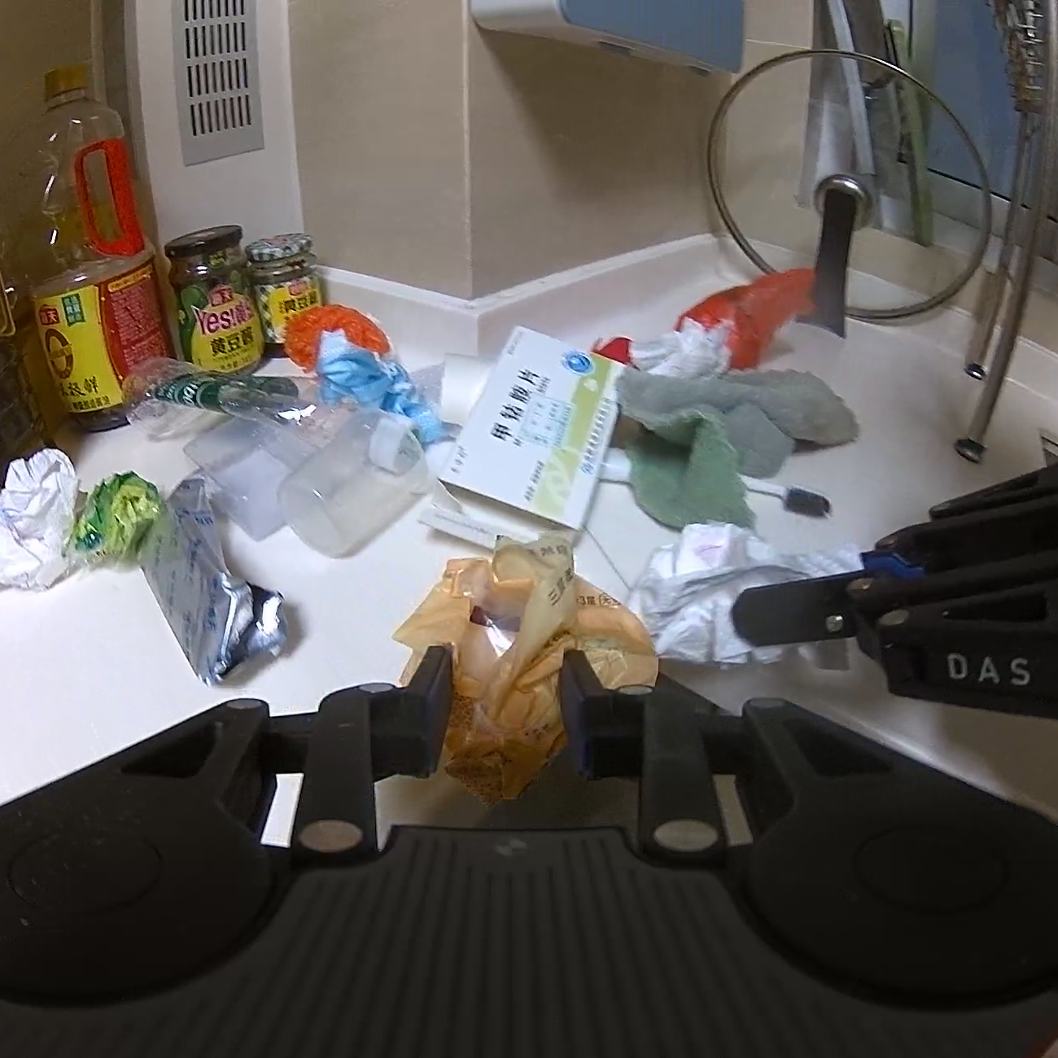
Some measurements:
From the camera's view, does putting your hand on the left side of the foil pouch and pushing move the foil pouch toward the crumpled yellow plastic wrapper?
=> yes
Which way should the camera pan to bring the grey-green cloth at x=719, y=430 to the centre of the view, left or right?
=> right
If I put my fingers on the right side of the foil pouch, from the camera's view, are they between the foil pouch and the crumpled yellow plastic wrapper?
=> yes
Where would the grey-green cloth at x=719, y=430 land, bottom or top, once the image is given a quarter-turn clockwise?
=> bottom
